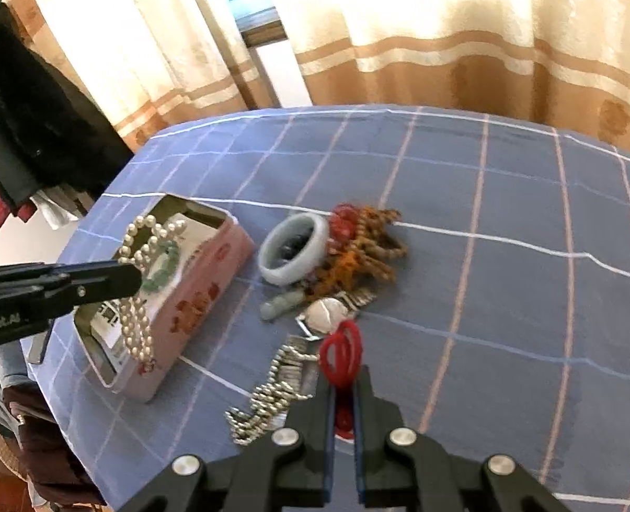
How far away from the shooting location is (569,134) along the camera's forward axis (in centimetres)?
27.6

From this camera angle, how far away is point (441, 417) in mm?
174

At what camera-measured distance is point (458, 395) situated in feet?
0.584

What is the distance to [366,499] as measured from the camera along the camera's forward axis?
0.056 meters

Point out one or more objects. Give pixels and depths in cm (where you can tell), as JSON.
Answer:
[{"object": "small jade pendant", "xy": [283, 305], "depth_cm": 25.8}, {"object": "silver watch", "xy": [327, 310], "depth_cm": 24.2}, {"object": "pale jade bangle", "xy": [291, 248]}, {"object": "blue checked tablecloth", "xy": [558, 303], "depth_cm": 18.6}, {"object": "pearl necklace", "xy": [136, 301]}, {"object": "red cord charm", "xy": [343, 350]}]

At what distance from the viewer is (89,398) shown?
27.5 cm

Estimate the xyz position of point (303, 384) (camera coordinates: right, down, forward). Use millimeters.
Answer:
(-9, 92, 219)

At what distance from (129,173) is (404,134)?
0.546 meters

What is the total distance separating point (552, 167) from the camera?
25.9 cm

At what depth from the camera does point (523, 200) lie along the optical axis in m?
0.249

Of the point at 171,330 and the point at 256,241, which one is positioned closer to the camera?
the point at 171,330

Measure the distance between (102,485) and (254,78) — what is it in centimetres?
98.1

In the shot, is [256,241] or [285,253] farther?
[256,241]

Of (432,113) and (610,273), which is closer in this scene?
(610,273)

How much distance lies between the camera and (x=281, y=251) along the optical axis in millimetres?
297

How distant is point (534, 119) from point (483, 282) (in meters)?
0.603

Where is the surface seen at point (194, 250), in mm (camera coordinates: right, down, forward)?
(-137, -9, 347)

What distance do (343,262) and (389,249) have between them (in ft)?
0.147
